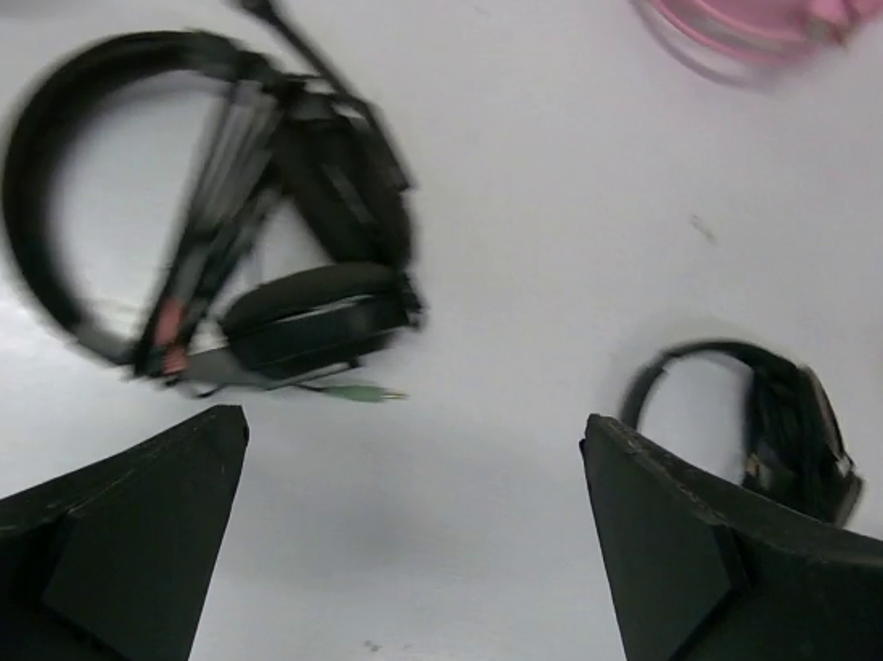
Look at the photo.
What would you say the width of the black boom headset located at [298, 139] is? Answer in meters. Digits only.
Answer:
0.170
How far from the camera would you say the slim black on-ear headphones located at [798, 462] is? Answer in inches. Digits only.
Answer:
15.6
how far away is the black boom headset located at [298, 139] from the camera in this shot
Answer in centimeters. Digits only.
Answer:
27.9
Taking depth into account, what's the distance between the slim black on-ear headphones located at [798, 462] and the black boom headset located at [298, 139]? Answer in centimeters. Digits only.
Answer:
35.4
